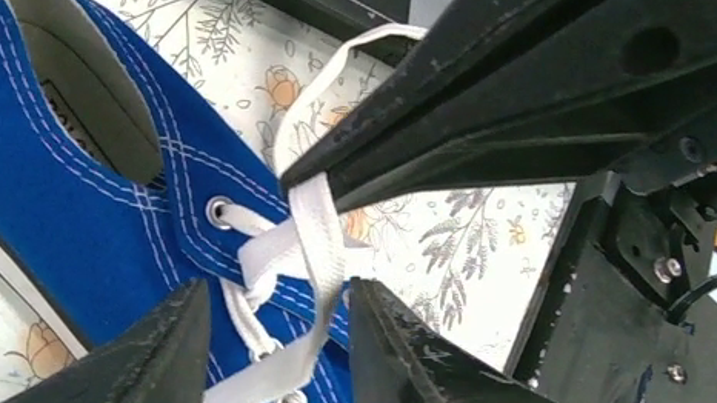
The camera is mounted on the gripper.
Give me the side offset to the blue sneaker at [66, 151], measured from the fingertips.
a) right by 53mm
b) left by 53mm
b) left by 53mm

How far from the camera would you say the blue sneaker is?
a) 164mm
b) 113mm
a) 164mm

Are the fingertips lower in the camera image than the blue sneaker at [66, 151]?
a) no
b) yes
b) yes

